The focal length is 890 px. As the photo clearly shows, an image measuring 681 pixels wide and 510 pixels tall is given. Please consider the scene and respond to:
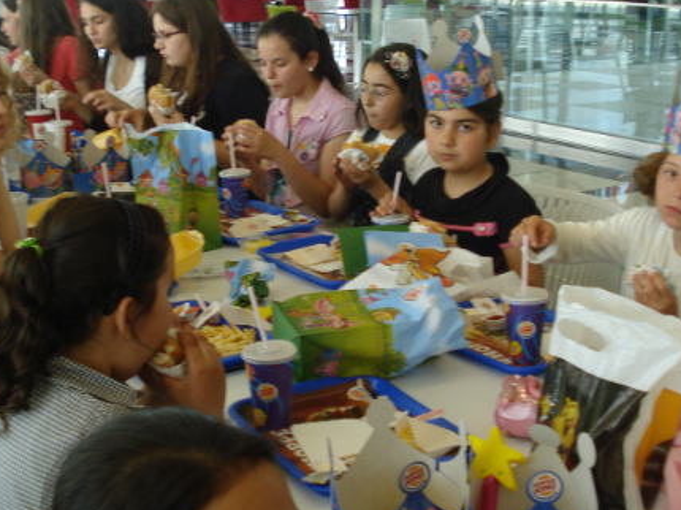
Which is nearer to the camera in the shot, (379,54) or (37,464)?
(37,464)

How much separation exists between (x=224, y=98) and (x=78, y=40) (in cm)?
113

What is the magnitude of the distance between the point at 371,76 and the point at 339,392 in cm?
164

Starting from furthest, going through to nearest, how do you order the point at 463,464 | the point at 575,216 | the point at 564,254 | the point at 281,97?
the point at 281,97 > the point at 575,216 > the point at 564,254 > the point at 463,464

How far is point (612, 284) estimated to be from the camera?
2654mm

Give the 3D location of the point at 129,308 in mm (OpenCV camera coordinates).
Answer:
(-298, 75, 1254)

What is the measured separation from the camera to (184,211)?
2.46 m

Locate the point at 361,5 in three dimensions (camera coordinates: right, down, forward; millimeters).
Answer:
(146, -1701, 6024)

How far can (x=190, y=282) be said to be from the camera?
2197mm

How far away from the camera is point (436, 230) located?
2119 millimetres

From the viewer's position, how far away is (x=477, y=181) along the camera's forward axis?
2.53 metres

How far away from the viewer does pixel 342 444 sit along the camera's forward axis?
1.38 meters

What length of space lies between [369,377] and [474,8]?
4.38 meters

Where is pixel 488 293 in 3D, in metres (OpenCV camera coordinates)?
(0.33, 0.09, 1.99)

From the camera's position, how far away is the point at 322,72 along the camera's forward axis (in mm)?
3262

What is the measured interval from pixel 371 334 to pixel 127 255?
0.52 metres

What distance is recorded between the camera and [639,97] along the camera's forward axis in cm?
504

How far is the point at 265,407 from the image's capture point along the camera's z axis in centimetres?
142

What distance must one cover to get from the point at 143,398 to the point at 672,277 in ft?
4.33

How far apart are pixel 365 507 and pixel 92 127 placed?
3.11 meters

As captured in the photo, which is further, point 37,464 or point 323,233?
point 323,233

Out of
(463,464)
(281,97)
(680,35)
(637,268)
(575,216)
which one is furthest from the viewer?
(680,35)

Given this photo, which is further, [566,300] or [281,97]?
[281,97]
